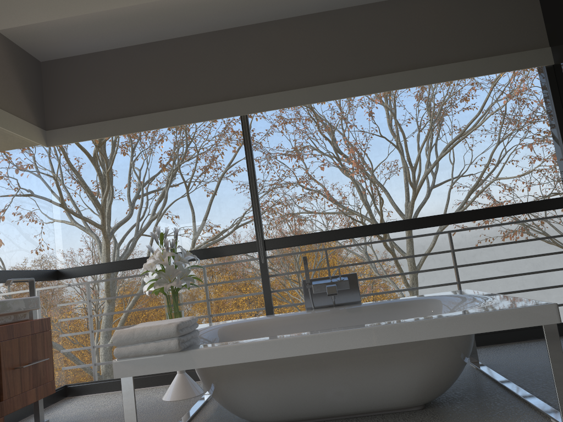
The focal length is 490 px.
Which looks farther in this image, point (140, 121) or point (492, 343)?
point (140, 121)

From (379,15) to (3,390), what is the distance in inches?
154

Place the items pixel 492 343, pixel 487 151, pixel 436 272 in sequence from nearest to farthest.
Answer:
pixel 492 343
pixel 436 272
pixel 487 151

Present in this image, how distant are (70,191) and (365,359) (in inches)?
225

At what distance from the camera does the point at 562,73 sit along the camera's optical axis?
3935 millimetres

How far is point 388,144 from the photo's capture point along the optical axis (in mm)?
6051

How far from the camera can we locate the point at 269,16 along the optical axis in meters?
4.25

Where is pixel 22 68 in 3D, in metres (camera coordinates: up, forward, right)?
(1.17, 4.17, -2.22)

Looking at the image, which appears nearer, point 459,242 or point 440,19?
point 440,19

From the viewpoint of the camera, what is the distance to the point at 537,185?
19.2 ft

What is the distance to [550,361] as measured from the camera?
6.66 ft

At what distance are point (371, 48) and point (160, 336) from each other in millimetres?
3113

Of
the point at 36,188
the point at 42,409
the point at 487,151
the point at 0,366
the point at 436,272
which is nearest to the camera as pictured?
the point at 0,366

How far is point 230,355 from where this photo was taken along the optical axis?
2.15 m

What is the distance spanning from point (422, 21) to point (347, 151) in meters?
2.14

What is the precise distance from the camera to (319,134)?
6.17m

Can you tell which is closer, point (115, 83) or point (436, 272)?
point (115, 83)

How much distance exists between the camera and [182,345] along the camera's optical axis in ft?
7.18

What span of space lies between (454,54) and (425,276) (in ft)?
8.24

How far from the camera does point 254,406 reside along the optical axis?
244 centimetres

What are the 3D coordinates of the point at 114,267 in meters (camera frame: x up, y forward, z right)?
(-0.53, 4.22, -1.44)

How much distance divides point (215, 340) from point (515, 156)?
4593 mm

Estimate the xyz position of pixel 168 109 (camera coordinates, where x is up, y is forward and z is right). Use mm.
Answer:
(861, 4323, -1002)
